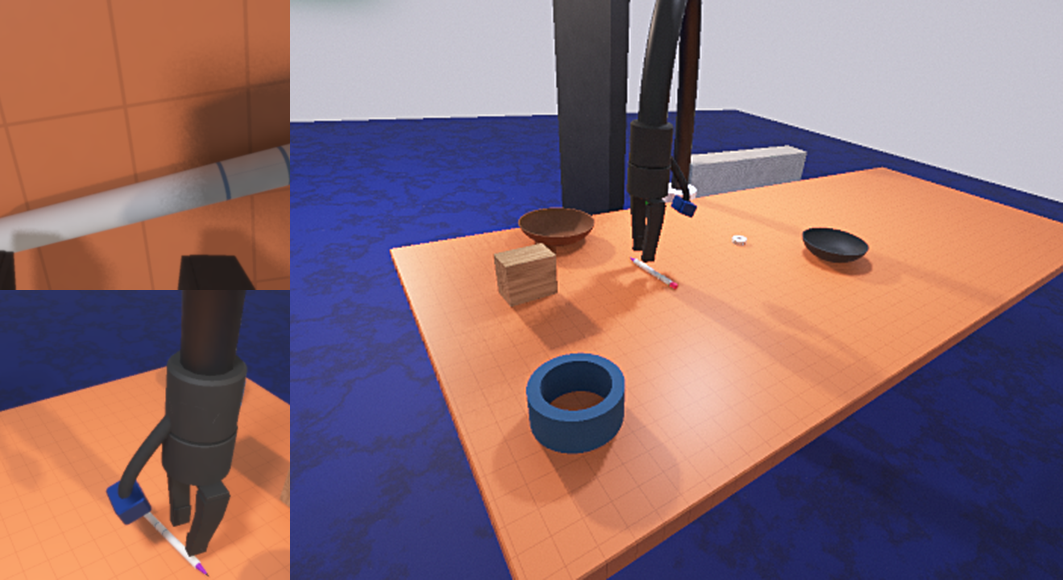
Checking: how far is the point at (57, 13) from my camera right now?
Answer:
10 centimetres, roughly.
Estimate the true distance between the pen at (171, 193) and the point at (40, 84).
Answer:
4 centimetres
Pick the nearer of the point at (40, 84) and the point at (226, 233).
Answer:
The point at (40, 84) is closer to the camera.
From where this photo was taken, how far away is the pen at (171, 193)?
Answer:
Around 11 centimetres.
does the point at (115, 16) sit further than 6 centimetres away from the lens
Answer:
Yes
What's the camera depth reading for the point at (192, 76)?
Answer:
Its depth is about 11 centimetres.
